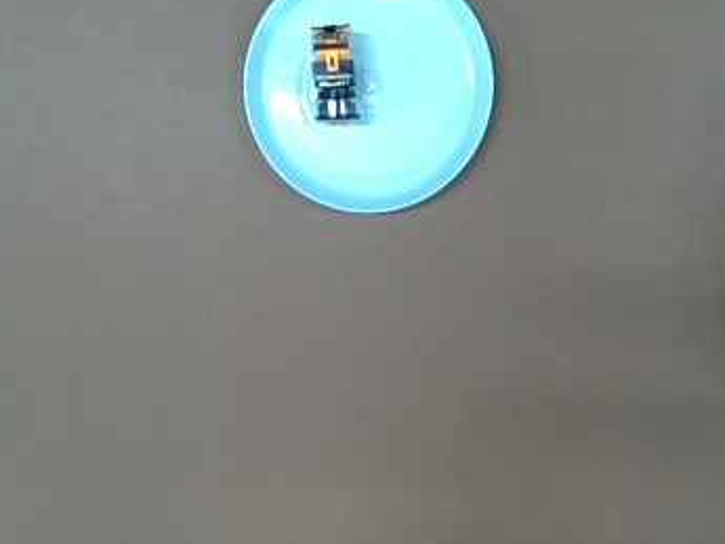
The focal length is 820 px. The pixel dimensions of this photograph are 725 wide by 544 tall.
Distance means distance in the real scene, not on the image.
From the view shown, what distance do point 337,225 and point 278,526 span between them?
0.26 m

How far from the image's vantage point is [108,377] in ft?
2.21

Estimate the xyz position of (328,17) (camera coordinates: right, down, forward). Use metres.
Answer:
(-0.024, -0.188, 0.616)

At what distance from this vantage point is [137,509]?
0.68m

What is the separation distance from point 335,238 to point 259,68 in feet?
0.46

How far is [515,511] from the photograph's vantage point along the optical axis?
0.66 meters

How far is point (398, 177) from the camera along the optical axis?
0.63 meters

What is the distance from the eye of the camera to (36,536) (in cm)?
69.5

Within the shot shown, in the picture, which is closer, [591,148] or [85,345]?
[591,148]

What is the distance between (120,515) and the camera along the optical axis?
27.01 inches

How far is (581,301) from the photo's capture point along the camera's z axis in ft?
2.07

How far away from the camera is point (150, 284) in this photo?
0.66 meters

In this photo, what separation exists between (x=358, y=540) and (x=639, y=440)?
0.805ft

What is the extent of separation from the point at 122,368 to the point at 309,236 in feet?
0.62

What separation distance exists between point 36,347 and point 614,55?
512mm

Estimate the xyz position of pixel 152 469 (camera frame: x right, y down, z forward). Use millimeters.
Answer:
(-175, 165, 678)

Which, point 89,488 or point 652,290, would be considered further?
point 89,488

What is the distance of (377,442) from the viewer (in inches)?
25.93

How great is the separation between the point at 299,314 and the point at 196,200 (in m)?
0.12

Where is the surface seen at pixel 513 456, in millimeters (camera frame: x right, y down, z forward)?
(123, 150, 650)

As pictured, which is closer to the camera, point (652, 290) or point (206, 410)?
point (652, 290)
